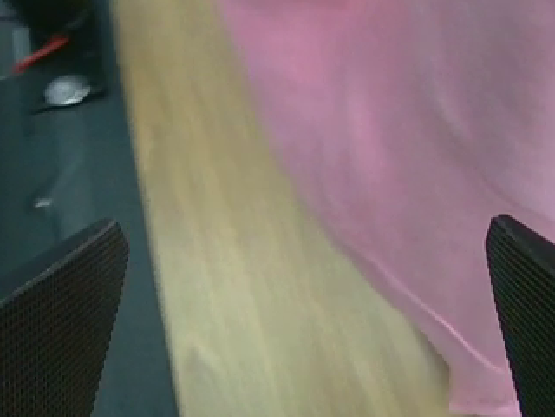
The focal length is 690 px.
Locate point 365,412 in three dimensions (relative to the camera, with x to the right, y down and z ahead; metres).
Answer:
(0.054, 0.123, 0.426)

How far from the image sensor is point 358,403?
0.43m

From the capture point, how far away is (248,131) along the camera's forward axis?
0.52 meters

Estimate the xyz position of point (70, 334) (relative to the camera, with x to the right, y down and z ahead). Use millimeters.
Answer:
(-36, 22, 124)

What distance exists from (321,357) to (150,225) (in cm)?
15.9

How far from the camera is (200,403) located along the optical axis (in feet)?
1.48

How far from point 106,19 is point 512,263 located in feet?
1.73

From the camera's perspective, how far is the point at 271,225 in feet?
1.60

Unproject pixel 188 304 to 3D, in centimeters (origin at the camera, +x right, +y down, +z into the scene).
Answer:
(-6.0, 6.4, 47.8)

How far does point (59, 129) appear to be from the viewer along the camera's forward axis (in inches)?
21.98

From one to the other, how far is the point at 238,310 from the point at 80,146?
0.19 m

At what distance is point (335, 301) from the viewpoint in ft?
1.50

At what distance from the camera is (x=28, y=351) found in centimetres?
10.8

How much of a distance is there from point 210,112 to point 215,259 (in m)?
0.12

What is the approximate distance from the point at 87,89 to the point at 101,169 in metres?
0.07

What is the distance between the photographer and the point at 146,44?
22.65 inches

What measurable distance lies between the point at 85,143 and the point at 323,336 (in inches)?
9.63

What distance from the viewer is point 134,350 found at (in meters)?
0.47
